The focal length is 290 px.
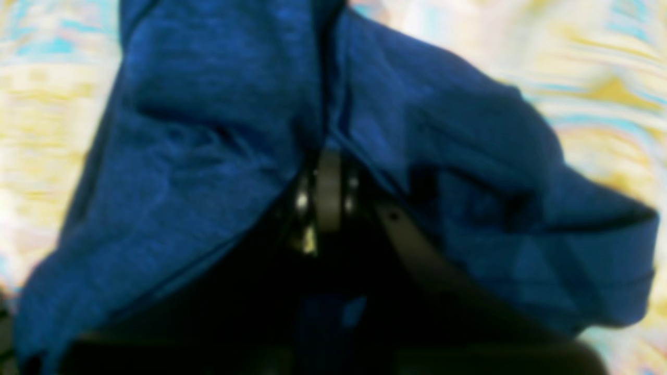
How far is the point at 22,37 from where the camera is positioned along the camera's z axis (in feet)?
0.468

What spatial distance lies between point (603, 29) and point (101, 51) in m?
0.231

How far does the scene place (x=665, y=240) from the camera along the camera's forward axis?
0.401 ft

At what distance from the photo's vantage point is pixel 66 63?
14.3 cm

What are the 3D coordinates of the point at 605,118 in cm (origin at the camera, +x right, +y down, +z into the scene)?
(11.9, -3.0, 12.4)

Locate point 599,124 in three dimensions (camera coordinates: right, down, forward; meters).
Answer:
(0.116, -0.028, 0.124)

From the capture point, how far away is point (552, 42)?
0.122 metres

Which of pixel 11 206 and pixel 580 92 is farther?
pixel 11 206

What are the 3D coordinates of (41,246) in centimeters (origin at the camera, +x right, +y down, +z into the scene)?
(-16.4, 3.3, 15.8)

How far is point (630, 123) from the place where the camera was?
0.402 feet

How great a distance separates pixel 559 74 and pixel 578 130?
26 mm

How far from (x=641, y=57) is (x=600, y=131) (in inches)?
1.34

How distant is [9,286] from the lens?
6.39 inches

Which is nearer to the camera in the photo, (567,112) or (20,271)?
(567,112)

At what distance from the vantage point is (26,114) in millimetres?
148

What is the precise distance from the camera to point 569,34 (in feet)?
0.397

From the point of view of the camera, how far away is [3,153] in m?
0.152

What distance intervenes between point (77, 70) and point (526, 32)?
214mm

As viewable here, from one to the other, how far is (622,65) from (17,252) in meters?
0.320

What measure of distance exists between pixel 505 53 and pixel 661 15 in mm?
63

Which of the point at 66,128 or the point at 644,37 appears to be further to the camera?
the point at 66,128
